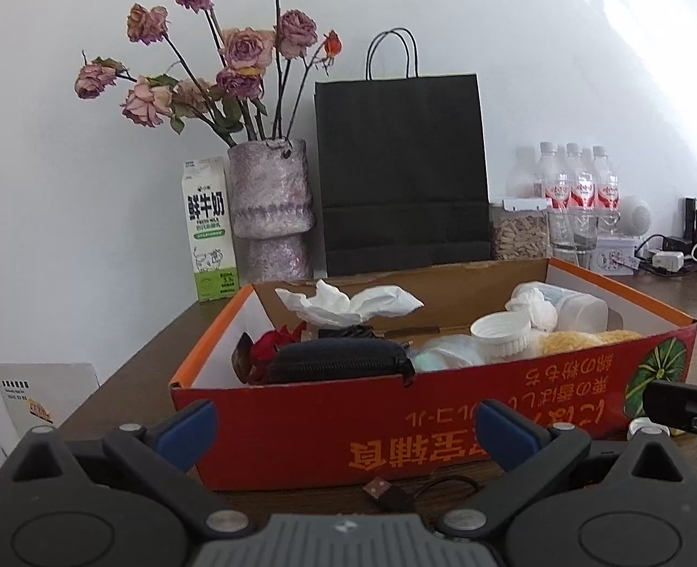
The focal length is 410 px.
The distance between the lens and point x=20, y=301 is 74.7 centimetres.
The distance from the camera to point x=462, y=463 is 21.1 centimetres.
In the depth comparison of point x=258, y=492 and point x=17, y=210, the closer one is point x=258, y=492.
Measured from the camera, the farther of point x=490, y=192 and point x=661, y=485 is point x=490, y=192.
